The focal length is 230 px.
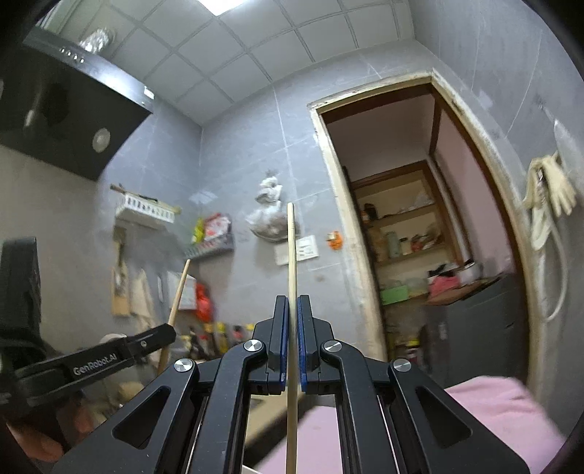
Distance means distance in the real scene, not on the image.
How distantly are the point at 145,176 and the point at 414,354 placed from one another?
209.9 cm

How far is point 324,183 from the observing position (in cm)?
89.3

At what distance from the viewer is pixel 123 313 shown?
0.632 meters

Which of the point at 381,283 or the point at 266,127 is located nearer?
the point at 266,127

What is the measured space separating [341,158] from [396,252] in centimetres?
101.3

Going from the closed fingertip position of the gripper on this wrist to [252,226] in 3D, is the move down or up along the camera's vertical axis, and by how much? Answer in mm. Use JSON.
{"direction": "up", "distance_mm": 102}

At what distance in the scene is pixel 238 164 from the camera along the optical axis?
112.7 centimetres

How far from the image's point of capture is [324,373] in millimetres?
71

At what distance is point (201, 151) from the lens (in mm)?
1320

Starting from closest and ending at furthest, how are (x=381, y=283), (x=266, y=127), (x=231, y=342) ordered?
(x=231, y=342) < (x=266, y=127) < (x=381, y=283)

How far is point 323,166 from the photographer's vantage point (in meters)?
0.912

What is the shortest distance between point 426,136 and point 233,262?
6.284 ft

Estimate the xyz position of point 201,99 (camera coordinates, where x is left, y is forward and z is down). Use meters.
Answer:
(0.575, 1.155, -0.937)

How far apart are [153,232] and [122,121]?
0.551 m

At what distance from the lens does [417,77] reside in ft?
2.543

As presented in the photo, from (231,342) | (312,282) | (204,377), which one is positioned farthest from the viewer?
(231,342)

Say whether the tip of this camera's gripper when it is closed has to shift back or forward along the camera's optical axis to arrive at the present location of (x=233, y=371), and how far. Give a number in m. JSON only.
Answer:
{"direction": "back", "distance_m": 0.063}

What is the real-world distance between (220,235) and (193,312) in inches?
15.25

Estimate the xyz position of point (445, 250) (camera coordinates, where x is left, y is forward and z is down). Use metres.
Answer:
(-1.449, 1.723, 0.063)

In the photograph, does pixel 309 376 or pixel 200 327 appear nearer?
pixel 309 376

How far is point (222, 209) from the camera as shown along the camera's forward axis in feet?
3.643

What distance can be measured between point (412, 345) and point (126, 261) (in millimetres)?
2011

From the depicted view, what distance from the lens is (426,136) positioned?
1585 mm

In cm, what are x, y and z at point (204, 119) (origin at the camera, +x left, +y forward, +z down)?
(60.4, 133.5, -87.8)

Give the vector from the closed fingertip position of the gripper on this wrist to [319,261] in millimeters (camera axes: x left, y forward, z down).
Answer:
(-109, 709, 31)

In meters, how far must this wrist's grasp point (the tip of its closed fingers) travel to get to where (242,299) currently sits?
0.871
